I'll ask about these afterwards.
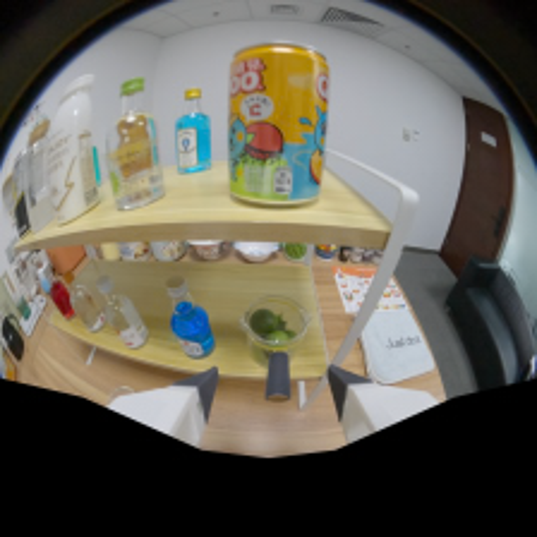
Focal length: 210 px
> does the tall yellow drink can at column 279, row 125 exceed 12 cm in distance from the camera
Nope.
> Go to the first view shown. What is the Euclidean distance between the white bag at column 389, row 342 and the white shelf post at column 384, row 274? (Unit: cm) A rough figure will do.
37
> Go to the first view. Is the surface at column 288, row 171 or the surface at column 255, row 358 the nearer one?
surface at column 288, row 171
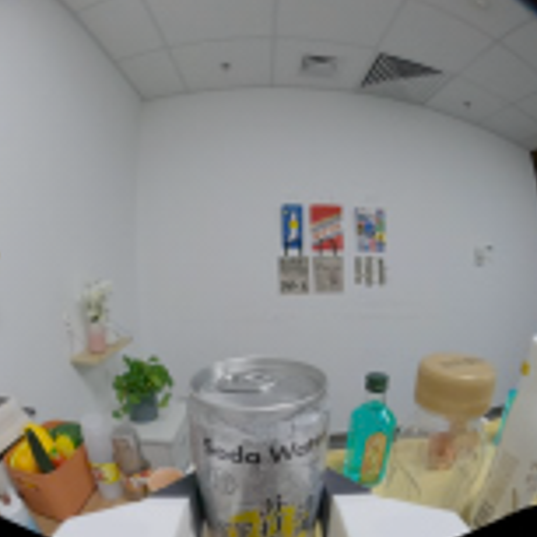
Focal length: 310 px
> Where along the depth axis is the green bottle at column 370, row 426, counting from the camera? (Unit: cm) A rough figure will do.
20
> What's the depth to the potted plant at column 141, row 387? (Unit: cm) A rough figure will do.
116
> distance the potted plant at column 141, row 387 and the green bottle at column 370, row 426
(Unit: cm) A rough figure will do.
121
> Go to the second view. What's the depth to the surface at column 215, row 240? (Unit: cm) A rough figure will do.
193
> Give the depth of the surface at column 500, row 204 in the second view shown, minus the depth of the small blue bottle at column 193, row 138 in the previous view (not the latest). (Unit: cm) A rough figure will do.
182
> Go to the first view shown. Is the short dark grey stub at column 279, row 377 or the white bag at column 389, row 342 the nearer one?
short dark grey stub
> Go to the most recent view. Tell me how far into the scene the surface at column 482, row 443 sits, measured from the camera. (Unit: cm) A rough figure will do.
10
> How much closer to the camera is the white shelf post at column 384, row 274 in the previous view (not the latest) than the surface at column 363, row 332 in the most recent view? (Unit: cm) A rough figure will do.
184
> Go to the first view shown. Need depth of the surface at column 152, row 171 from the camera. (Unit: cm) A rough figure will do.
11
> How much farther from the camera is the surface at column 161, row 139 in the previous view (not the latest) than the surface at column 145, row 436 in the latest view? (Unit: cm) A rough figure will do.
50
